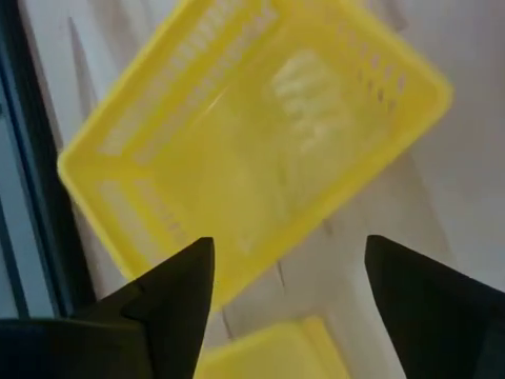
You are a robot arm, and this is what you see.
Should the gripper go up or down in the onboard camera view so it's aimed squarely at the yellow basket at [274, 98]?
(A) up
(B) down
-> (A)
For alignment with the yellow basket at [274, 98], what lateral step should the arm take?
-> Left 0.1 cm
By how much should the gripper move forward to bring its tips level with the yellow basket at [274, 98]?
(A) 50.3 cm
(B) 10.5 cm
(C) 109.8 cm
(D) 23.0 cm
-> (B)
